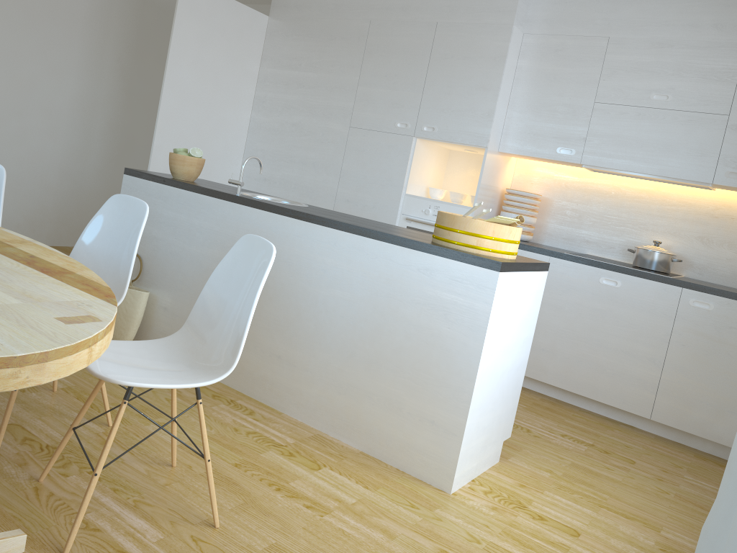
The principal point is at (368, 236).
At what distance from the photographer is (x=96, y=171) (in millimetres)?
6064

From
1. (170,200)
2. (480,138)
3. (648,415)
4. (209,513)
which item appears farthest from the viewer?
(480,138)

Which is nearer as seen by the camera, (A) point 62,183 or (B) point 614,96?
(B) point 614,96

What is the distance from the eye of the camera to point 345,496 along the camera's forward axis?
2.35m

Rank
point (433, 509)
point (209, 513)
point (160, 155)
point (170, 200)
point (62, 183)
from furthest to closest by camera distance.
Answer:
point (62, 183) > point (160, 155) > point (170, 200) > point (433, 509) > point (209, 513)

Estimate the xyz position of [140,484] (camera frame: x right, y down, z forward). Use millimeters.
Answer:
(-769, 839, 2149)

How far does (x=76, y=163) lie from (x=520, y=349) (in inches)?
184

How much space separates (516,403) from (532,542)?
30.5 inches

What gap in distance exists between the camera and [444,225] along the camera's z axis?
2710 mm

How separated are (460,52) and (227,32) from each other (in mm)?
1990

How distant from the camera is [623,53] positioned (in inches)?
164

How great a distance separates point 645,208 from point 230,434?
3207mm

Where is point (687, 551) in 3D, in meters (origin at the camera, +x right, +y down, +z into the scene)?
(1.23, 1.22, 2.46)

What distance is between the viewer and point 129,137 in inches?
247

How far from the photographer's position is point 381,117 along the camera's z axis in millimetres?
4930

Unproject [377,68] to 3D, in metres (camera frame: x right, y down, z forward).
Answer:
(0.07, -1.31, 4.97)

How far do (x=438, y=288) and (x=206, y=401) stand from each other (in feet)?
4.07

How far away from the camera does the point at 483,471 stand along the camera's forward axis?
2.80 m

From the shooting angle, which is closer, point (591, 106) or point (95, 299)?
point (95, 299)

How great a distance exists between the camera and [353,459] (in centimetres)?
268

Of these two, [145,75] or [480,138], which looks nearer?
[480,138]

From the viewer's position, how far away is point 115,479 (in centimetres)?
215

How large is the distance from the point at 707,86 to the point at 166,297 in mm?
3430
